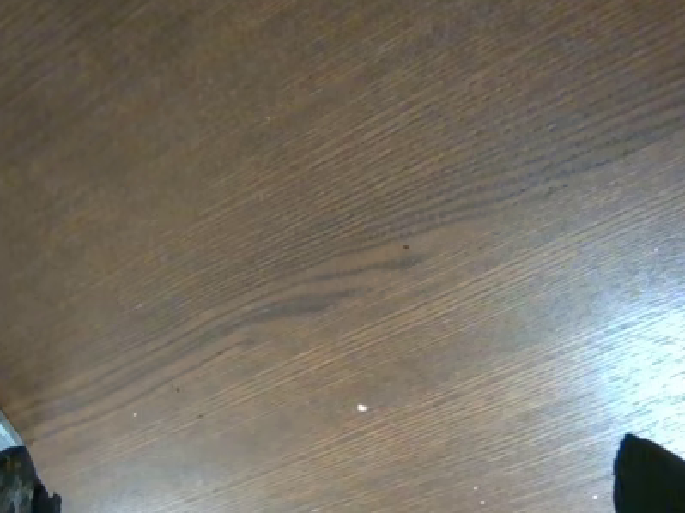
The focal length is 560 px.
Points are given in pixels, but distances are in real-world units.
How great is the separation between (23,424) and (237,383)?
0.461ft

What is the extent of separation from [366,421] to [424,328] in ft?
0.204

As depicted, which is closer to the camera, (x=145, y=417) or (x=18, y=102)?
(x=18, y=102)

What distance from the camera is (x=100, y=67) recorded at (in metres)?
0.268

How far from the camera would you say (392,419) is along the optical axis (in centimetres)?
30.2

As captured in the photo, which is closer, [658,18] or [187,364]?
[658,18]

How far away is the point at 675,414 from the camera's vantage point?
0.290 metres

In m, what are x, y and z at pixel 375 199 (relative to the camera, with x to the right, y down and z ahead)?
(0.015, -0.027, 0.275)

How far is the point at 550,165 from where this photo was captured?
0.871 ft

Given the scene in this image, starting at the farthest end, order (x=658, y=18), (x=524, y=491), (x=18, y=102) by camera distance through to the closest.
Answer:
(x=524, y=491), (x=18, y=102), (x=658, y=18)

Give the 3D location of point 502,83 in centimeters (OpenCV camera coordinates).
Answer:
(7.1, -7.8, 25.8)

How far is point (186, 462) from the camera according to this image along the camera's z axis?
31.8 cm

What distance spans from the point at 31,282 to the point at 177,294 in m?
0.085

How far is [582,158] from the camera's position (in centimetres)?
26.4

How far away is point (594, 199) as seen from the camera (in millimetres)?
268

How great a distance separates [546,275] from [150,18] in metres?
0.227

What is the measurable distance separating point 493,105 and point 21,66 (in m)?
0.231

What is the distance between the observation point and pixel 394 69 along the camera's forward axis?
260 mm

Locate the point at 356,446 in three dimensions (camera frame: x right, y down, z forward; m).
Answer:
(0.007, 0.106, 0.307)

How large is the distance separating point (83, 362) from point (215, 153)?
0.145 meters

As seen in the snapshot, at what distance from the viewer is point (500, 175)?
0.879 ft

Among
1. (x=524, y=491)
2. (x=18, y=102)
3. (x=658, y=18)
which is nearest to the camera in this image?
(x=658, y=18)

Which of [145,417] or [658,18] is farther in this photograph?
[145,417]
